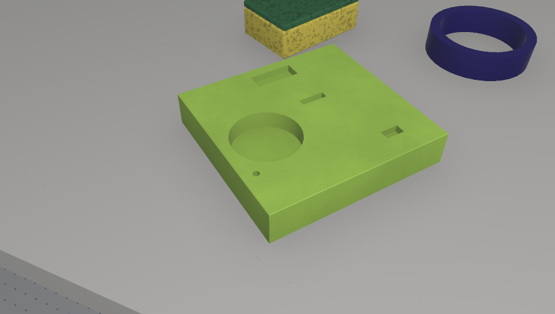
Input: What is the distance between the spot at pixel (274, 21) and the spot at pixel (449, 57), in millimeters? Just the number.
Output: 159
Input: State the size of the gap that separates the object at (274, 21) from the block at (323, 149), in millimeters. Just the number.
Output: 35
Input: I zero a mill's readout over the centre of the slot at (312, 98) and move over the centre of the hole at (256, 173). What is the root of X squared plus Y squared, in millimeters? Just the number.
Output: 89
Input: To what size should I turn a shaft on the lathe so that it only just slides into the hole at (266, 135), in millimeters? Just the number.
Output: 52
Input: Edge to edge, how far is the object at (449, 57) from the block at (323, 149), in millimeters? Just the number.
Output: 89
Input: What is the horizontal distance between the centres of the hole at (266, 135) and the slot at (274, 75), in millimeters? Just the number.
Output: 73
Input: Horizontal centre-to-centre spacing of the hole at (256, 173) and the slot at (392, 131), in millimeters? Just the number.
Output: 102
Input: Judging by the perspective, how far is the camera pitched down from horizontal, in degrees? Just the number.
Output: 44
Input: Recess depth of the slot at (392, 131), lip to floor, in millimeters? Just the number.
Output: 5
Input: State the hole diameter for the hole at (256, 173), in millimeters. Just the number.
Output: 5
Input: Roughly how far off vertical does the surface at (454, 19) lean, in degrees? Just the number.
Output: 0
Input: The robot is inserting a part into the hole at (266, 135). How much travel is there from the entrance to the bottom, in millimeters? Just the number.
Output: 14
